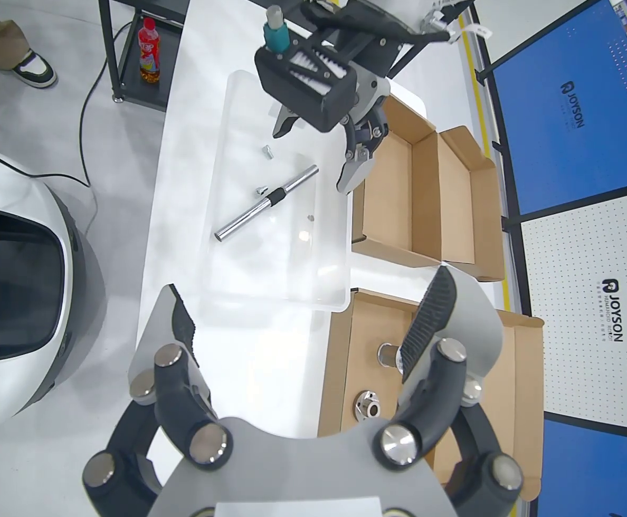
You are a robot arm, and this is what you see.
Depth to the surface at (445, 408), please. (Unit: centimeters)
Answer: 6.4 centimeters.
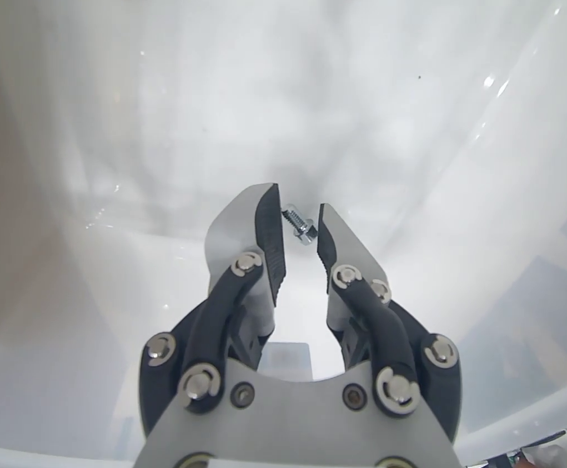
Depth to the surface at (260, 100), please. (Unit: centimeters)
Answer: 10.9 centimeters.
